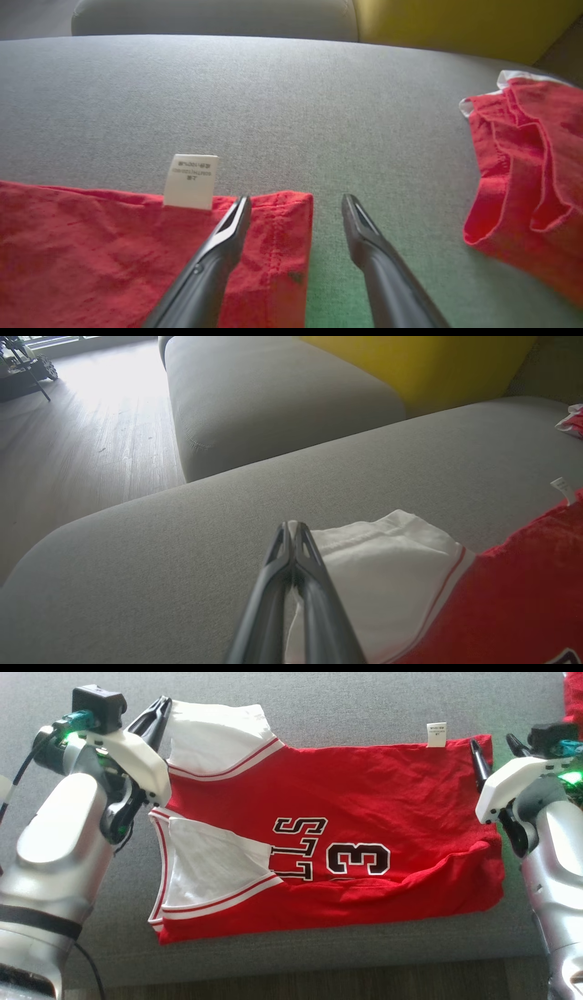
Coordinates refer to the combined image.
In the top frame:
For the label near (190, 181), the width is 1.1 inches.
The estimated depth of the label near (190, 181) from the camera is 5.1 inches.
